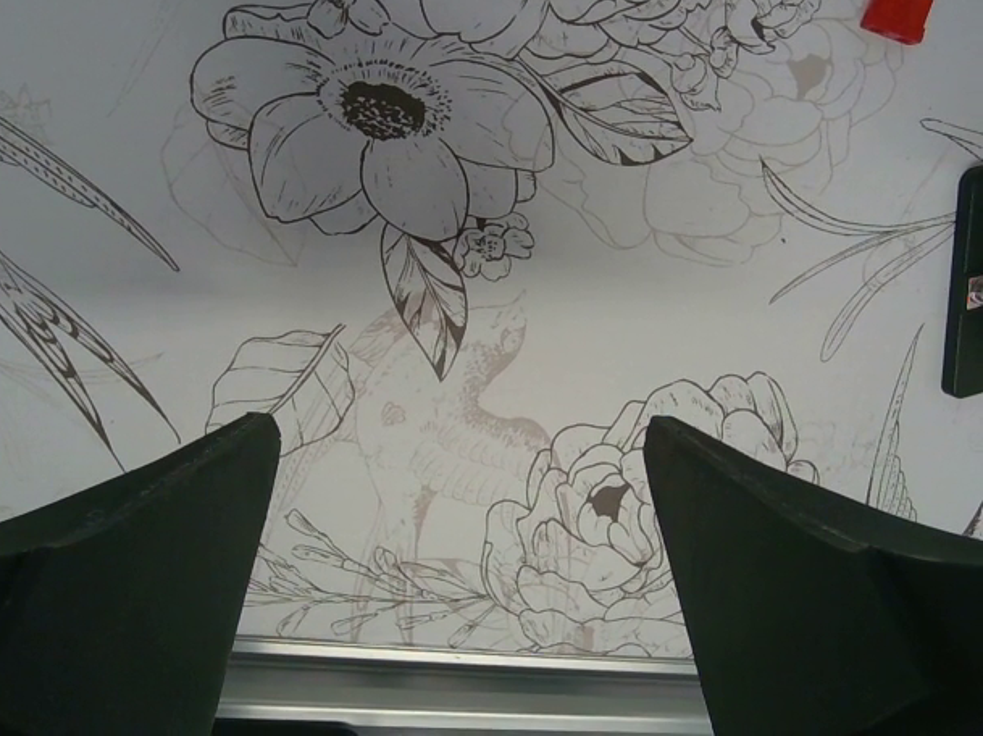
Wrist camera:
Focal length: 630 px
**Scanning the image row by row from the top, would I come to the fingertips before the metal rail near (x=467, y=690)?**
yes

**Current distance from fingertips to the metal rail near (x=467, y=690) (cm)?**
16.1 cm

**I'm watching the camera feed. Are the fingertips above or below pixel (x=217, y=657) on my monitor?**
above

